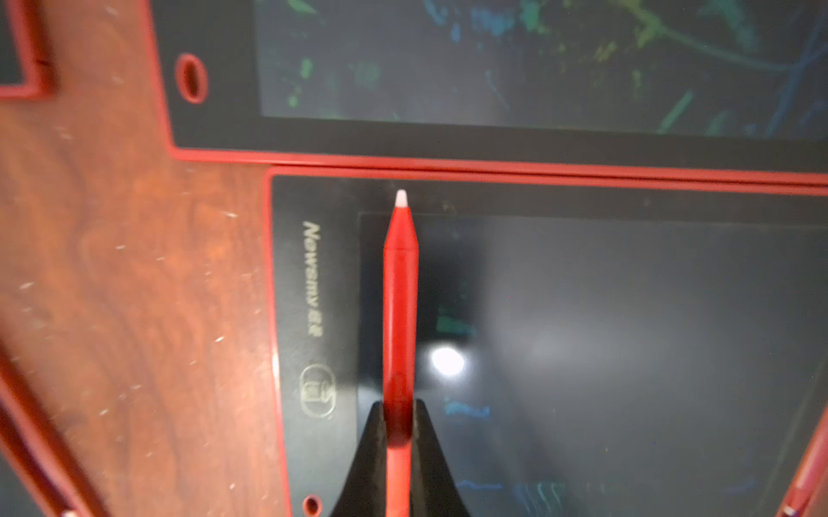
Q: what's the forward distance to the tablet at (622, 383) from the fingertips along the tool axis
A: 0.015 metres
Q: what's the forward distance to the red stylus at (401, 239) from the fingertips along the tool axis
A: 0.007 metres
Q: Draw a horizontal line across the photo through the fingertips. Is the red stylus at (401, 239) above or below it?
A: Above
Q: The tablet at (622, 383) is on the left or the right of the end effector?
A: Right
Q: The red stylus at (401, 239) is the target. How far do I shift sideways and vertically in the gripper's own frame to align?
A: Left by 0.001 metres / up by 0.057 metres
